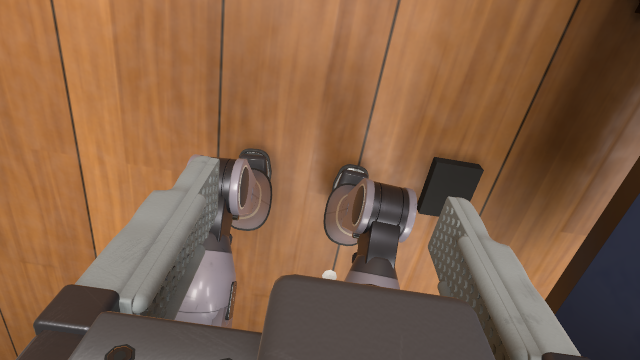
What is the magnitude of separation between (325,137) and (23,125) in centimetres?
87.9

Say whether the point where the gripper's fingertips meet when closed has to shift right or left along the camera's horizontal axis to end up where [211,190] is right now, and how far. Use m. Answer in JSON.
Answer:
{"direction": "left", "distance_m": 0.046}

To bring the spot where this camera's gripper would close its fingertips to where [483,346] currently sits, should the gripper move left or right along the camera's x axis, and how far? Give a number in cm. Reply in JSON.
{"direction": "right", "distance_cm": 1.8}

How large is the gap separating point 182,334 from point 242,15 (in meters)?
0.96

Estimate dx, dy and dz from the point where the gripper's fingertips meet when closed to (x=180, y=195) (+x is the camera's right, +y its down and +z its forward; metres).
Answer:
(-0.050, -0.006, -0.038)

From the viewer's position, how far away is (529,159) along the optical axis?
1.07 m

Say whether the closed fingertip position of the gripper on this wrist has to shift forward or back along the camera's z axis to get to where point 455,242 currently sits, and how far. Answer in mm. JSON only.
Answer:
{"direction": "back", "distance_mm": 20}

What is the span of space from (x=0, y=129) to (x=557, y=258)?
1.80 m

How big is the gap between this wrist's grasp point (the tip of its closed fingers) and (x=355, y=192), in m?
0.62

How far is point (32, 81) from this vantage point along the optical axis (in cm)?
100.0

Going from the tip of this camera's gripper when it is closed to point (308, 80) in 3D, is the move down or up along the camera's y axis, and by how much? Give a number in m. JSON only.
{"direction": "up", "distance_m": 0.277}

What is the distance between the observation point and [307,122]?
1.04 metres

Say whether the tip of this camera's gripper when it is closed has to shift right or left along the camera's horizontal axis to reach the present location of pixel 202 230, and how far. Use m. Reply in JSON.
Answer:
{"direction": "left", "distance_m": 0.048}

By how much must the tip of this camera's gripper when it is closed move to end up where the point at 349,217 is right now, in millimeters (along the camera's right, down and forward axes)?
(59, 69, 619)

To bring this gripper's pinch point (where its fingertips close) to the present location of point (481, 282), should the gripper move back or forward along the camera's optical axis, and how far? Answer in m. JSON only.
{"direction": "back", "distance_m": 0.046}

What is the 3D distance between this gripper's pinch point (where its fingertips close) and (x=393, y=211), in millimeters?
532

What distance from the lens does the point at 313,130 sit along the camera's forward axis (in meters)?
1.05

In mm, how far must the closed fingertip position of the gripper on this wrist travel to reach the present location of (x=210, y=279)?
504

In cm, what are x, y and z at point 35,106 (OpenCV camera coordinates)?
(-80.5, -20.8, 103.5)

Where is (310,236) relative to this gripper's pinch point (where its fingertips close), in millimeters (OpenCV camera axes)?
(-36, 180, 1075)
